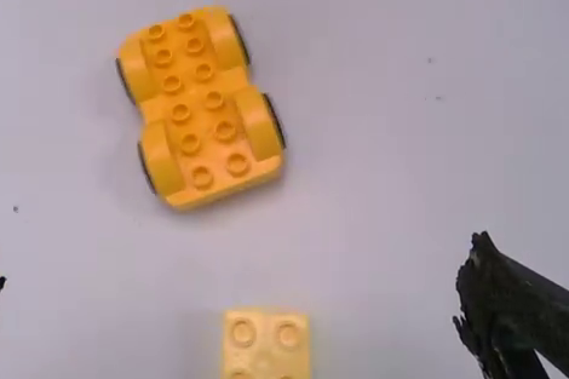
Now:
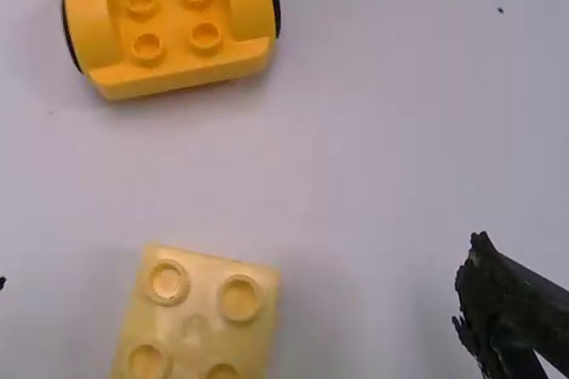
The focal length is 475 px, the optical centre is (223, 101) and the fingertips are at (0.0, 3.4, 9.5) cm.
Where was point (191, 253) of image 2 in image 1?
[253, 311]
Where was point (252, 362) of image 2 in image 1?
[301, 373]
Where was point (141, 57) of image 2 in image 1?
[197, 183]
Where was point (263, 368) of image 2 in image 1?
[309, 376]
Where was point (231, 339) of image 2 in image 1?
[287, 361]
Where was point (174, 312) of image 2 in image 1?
[250, 350]
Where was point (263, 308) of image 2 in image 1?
[302, 338]
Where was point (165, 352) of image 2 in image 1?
[249, 375]
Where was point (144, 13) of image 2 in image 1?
[193, 151]
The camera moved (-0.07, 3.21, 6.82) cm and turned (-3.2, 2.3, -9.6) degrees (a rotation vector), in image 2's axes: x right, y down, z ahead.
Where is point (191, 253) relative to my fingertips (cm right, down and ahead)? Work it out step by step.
Match in image 1: (253, 311)
Lens distortion: small
Without the rotation = (253, 311) rotated by (3.2, -2.3, 9.6) degrees = (201, 280)
Shift in y = 280 - 253 = 27 px
Pixels from centre = 280 - 101 = 179 px
Depth = (focal length · move down - pixels from centre · move ahead) / shift = (475 · 3.21 - 179 · 6.82) / 27 = (1524.75 - 1220.78) / 27 = 303.97 / 27 = 11.3 cm
Right of the camera = (x - centre x) · depth / focal length = (191 - 223) · 11.3 / 475 = -0.8 cm
Down from the camera = (y - centre y) · depth / focal length = (253 - 101) · 11.3 / 475 = 3.6 cm
Offset = (right, down, depth) - fingertips = (-0.8, 3.6, 11.3) - (0.0, 3.4, 9.5) = (-0.8, 0.2, 1.8) cm
Between the fingers? maybe
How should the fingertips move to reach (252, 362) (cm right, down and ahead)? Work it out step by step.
Match in image 1: (301, 373)
Lens distortion: small, but there's too little parallax to triangulate reliably
Depth by eye ≈ 9.8 cm
Right of the camera = (x - centre x) · depth / focal length = (252 - 223) · 9.8 / 475 = 0.6 cm
Down from the camera = (y - centre y) · depth / focal length = (362 - 101) · 9.8 / 475 = 5.4 cm
Offset = (right, down, depth) - fingertips = (0.6, 5.4, 9.8) - (0.0, 3.4, 9.5) = (0.6, 2.0, 0.3) cm
Between the fingers? no
